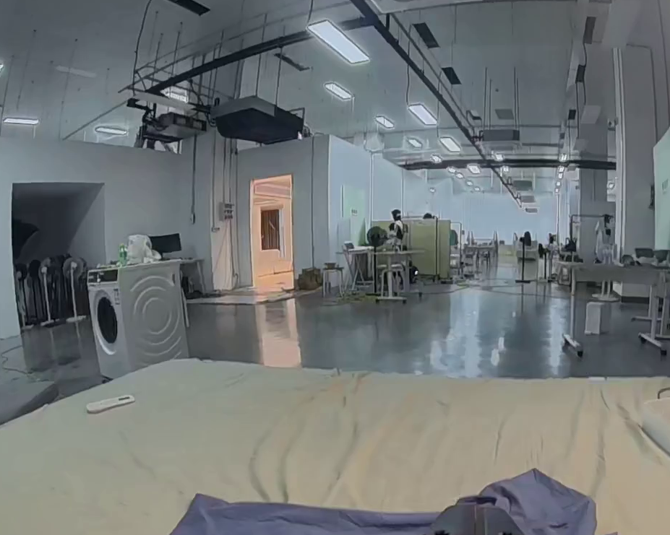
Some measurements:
Point (x=498, y=102) appears at a camera distance of 6.76 m.
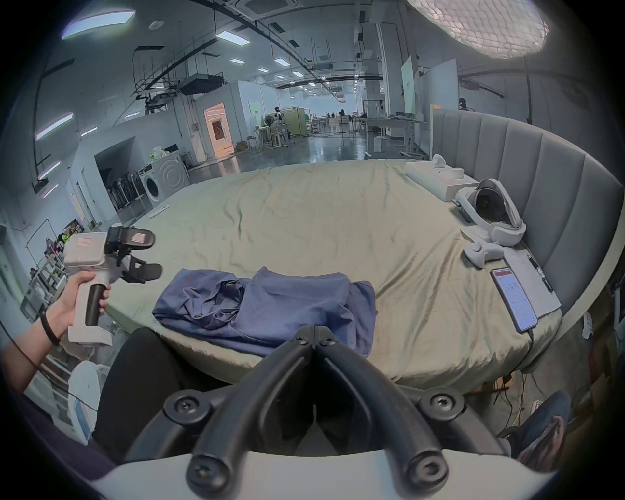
Point (x=407, y=329) appears at a camera distance of 0.25 m.
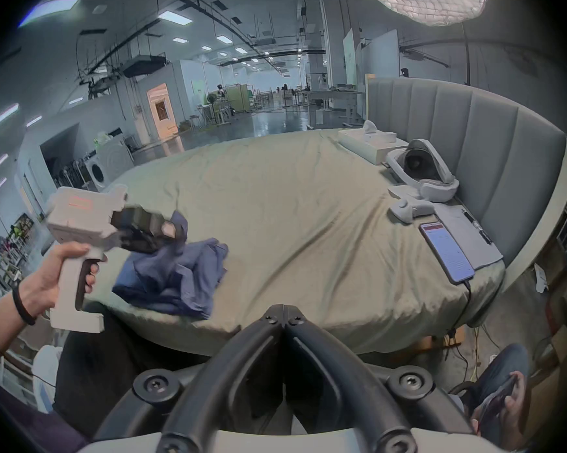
Point (x=416, y=196) appears at a camera distance of 0.43 m.
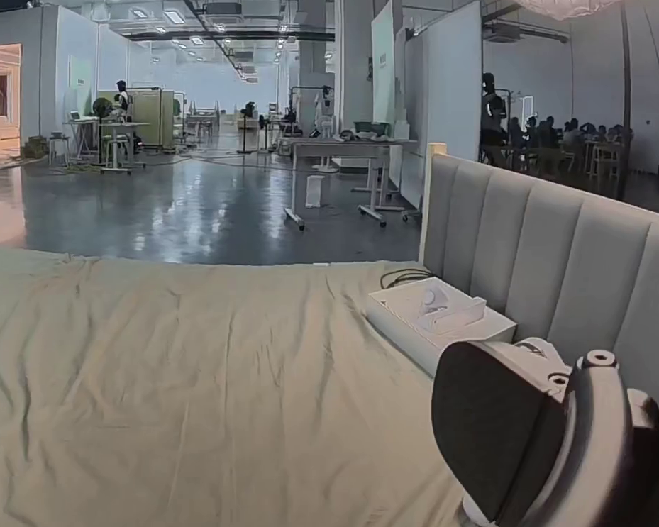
Point (x=467, y=14) appears at a camera distance of 2.53 m.
